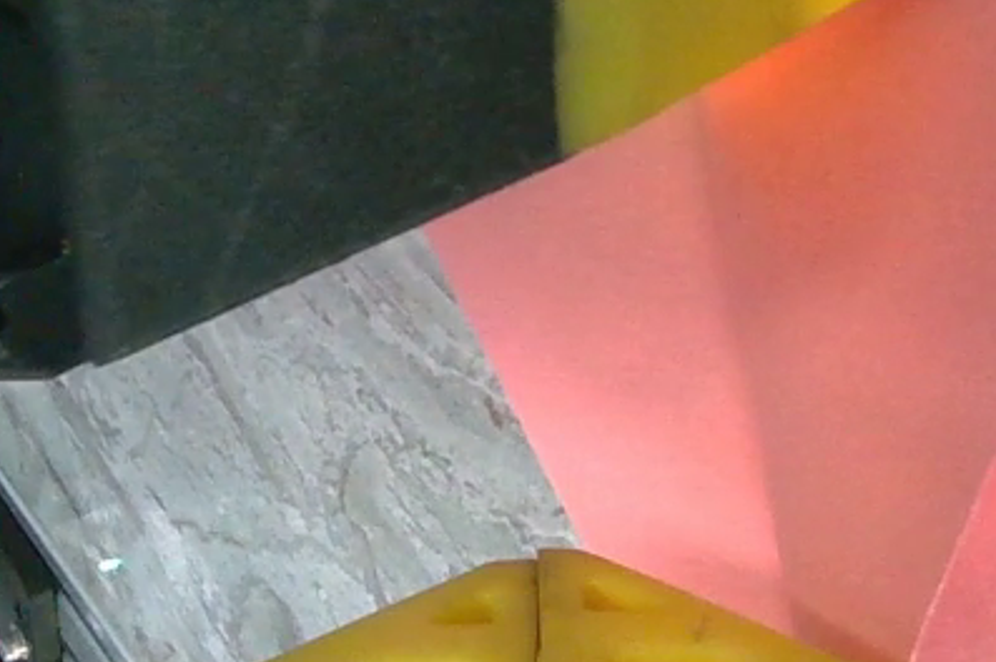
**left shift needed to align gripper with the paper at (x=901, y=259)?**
no

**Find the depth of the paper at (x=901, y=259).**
approximately 9.0cm

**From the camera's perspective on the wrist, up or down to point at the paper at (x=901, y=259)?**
up

